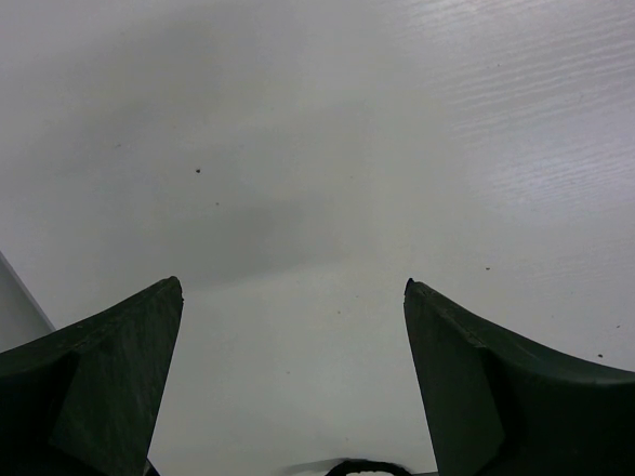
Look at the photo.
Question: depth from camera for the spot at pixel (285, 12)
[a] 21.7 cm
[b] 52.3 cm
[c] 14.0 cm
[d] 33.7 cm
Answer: [a] 21.7 cm

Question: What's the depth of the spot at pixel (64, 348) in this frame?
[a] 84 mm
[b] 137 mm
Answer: [a] 84 mm

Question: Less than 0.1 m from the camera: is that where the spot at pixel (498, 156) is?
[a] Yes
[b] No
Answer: [b] No

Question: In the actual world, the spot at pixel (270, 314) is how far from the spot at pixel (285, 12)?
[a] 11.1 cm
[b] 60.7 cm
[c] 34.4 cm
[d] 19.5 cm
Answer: [d] 19.5 cm

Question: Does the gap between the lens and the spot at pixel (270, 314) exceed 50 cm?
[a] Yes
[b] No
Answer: [b] No

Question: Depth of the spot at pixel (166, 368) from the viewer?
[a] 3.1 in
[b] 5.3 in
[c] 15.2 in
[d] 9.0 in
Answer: [b] 5.3 in

